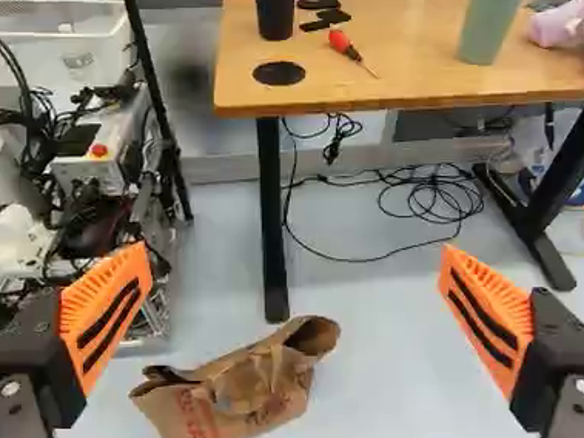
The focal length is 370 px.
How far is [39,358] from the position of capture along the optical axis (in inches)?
4.49

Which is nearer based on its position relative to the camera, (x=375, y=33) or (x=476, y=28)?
(x=476, y=28)

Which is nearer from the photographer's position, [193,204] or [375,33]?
[375,33]

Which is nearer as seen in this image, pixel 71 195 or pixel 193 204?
pixel 71 195

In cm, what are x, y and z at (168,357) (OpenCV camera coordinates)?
(-32.7, 36.0, 102.5)

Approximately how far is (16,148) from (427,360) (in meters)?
1.06

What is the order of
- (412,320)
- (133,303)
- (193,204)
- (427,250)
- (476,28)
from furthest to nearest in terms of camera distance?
(193,204)
(427,250)
(412,320)
(476,28)
(133,303)

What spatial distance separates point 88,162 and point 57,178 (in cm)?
7.6

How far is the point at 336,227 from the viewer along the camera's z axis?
1318 mm

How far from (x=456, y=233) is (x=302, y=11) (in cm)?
90.5

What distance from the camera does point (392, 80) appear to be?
2.019ft

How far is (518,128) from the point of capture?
4.197 feet

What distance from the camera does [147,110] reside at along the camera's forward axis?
0.90 m

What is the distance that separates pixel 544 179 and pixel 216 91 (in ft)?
3.46

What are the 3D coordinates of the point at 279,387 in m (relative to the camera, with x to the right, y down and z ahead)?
(-0.026, 0.346, 0.809)

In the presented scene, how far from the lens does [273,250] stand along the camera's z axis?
1097mm

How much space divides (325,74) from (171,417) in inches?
26.78

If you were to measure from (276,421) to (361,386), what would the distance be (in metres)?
0.23

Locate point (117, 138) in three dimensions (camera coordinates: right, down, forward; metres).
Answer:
(-0.369, -0.173, 0.768)

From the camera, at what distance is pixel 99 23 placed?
0.78m

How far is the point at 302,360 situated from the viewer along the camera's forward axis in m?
0.74

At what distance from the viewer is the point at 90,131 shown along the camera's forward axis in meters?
0.80

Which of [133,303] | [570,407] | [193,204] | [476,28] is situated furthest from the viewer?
[193,204]
